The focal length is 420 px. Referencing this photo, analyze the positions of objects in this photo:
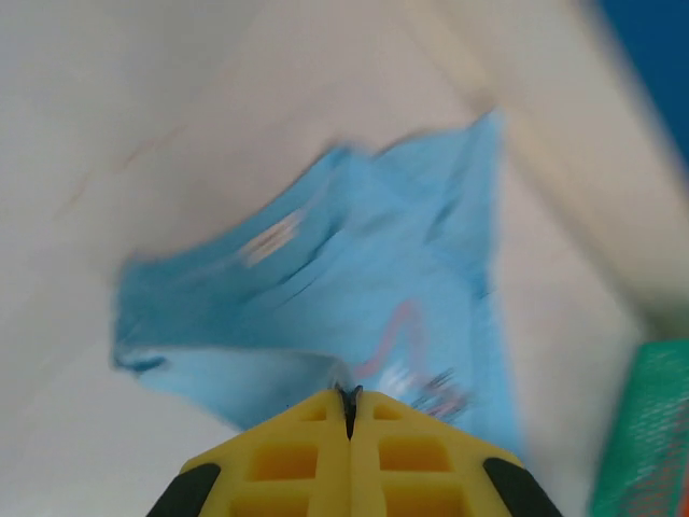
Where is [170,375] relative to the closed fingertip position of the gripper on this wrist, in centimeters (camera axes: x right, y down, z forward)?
(-12.1, 4.6, 19.6)

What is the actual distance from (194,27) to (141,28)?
0.04 meters

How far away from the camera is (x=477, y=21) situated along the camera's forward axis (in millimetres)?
395

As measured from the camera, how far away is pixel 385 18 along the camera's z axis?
39.6cm

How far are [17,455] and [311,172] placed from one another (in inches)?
10.65

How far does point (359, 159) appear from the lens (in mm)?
379

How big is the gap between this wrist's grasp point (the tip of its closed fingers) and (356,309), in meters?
0.28

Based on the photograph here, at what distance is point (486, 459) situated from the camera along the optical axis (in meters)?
0.06

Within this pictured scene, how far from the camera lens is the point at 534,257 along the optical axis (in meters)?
0.52

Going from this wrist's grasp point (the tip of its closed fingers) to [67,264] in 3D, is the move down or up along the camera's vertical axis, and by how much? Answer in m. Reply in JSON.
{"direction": "up", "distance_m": 0.031}

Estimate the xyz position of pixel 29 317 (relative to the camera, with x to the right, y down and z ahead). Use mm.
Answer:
(-188, 35, 249)

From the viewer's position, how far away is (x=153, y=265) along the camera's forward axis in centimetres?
28.6

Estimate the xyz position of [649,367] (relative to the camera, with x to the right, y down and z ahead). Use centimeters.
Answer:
(45.5, 16.4, 62.6)

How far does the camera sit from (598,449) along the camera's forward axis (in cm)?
60.5

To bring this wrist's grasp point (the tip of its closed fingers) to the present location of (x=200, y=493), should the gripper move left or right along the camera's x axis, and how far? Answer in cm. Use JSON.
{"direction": "left", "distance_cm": 2.1}

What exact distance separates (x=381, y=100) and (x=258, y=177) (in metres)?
0.15

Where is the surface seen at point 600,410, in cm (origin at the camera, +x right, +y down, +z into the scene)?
(37.1, 22.2, 61.0)

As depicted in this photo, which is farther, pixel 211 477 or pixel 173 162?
pixel 173 162

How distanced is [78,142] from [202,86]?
0.304 ft

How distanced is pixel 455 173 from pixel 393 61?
0.13 metres

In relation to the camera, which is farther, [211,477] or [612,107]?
[612,107]

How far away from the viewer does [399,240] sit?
0.40 metres

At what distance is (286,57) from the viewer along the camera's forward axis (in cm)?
34.1

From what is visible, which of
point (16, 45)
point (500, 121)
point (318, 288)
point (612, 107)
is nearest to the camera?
point (16, 45)

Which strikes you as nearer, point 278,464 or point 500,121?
point 278,464

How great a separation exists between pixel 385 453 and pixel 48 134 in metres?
0.28

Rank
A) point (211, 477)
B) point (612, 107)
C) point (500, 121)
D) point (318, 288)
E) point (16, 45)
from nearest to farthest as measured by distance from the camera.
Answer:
1. point (211, 477)
2. point (16, 45)
3. point (318, 288)
4. point (612, 107)
5. point (500, 121)
